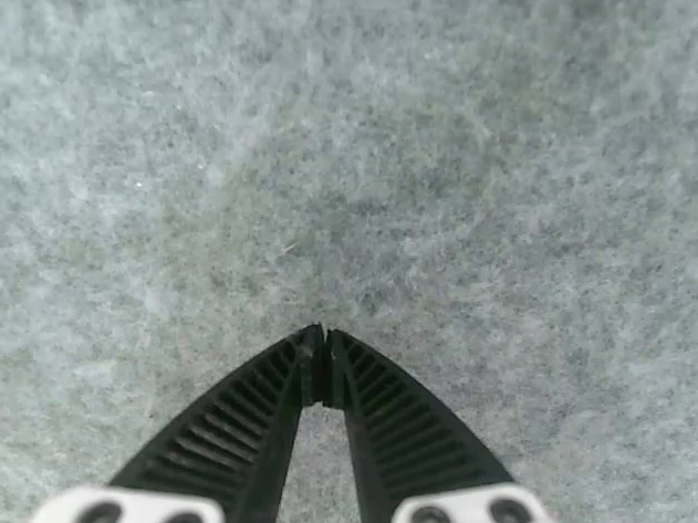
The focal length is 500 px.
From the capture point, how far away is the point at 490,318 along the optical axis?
0.422 ft

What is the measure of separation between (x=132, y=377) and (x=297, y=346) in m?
0.048

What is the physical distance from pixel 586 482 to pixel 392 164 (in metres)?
0.107

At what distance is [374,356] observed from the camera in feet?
0.364

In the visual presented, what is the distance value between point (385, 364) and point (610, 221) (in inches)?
2.63

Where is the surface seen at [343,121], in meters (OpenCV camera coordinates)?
(-0.001, -0.033, 0.116)

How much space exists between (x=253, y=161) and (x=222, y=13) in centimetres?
3.2

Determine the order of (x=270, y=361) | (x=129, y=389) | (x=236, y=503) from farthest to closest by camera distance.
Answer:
(x=129, y=389) → (x=270, y=361) → (x=236, y=503)

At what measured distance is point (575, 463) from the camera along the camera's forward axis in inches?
5.53

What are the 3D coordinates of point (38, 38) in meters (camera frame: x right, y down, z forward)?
(-0.068, -0.049, 0.111)

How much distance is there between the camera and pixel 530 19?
112mm

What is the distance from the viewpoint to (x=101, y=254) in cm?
12.3

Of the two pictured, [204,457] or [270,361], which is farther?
[270,361]

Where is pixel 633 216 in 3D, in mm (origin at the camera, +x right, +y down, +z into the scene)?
(70, -11, 123)

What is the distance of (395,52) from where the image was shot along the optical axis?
11.3 cm

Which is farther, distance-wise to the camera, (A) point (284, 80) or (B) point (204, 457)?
(A) point (284, 80)

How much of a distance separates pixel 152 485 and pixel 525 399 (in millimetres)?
97

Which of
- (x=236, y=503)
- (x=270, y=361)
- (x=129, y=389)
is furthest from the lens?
(x=129, y=389)

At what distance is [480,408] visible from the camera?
13.5 cm

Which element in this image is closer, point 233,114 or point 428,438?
point 428,438

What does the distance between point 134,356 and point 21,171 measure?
0.167 feet

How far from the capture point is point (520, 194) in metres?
0.121

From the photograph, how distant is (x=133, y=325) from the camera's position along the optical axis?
0.127 m
